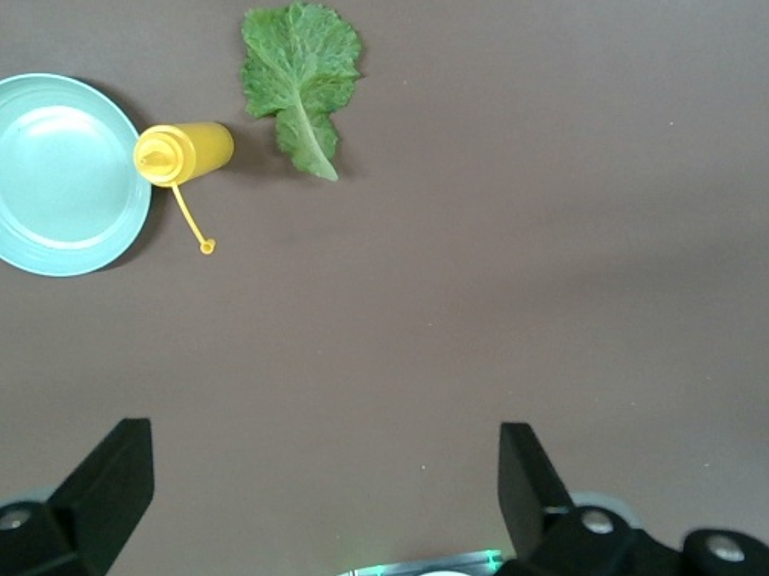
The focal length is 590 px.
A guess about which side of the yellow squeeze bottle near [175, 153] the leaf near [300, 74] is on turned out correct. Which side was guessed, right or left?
right
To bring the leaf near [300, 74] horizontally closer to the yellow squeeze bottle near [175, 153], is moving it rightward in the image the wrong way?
yes
